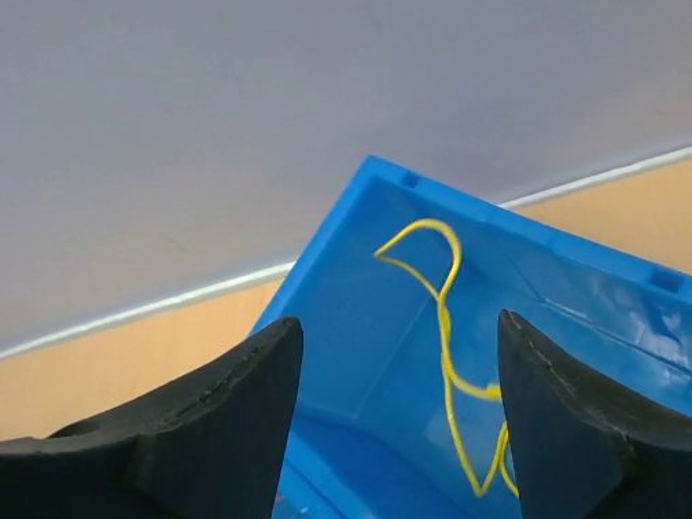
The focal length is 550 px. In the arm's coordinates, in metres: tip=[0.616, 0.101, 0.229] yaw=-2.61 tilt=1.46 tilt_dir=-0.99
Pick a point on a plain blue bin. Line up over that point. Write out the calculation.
Plain blue bin: at (687, 342)
Going straight down, the gripper lands at: (565, 463)
Error right in the picture ≈ 0.073 m
Error up in the picture ≈ 0.030 m
Picture right, in the arm's axes = (cos(yaw), sin(yaw)) = (cos(-2.61), sin(-2.61)) = (-0.862, -0.507)
Picture up, in the arm's axes = (-sin(yaw), cos(yaw)) = (0.507, -0.862)
Move = error right × picture right + error up × picture up = 0.073 × (-0.862, -0.507) + 0.030 × (0.507, -0.862) = (-0.048, -0.063) m
Goal = tip + move = (0.616, 0.101) + (-0.048, -0.063) = (0.568, 0.038) m
Distance to move = √((-0.048)² + (-0.063)²) = 0.079 m
Already lined up (within 0.02 m)? 0.079 ≥ 0.02, so no
